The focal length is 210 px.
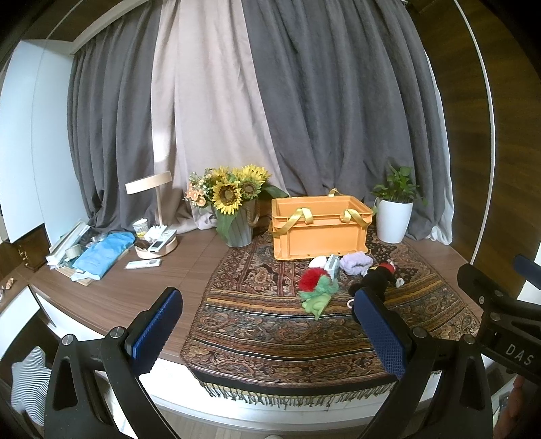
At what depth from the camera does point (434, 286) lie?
1.337 feet

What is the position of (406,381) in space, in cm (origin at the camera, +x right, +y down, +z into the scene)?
(4.3, 4.8, 4.1)

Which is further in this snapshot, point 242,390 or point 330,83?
point 330,83

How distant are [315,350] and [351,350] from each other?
0.215 feet

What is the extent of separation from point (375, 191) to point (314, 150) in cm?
26.3

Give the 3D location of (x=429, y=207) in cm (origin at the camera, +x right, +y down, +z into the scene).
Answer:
(57.9, -7.9, 58.5)

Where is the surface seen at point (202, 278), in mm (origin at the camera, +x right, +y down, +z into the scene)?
(-185, 137, 553)

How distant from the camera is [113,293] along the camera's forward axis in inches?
18.84

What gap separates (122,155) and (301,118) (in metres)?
0.754

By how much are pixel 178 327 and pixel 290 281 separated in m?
0.296

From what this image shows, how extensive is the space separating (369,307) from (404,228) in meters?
0.685

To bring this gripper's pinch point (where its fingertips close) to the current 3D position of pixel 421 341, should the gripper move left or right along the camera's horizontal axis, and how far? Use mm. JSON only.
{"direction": "right", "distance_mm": 59}

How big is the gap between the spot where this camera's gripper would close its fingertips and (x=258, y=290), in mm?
382

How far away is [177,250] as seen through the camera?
72.1 centimetres

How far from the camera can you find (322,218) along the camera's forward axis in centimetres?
55.3

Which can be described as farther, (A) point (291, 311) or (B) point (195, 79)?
(B) point (195, 79)

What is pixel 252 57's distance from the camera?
610 millimetres

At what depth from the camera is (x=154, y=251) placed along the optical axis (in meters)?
0.631

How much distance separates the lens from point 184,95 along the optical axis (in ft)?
2.071

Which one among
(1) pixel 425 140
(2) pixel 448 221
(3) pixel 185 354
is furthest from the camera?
(2) pixel 448 221

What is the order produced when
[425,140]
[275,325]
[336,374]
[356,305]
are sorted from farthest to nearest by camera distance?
[425,140] → [275,325] → [336,374] → [356,305]

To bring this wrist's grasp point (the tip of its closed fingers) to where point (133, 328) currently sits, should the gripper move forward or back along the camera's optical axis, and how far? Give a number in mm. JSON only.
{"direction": "back", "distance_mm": 64}

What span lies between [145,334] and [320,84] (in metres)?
0.804

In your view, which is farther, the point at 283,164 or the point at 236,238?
the point at 283,164

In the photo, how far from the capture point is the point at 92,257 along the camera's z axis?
59.6 centimetres

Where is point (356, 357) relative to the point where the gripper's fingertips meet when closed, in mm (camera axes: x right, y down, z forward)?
(153, 191, 161)

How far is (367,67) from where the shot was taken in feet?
1.755
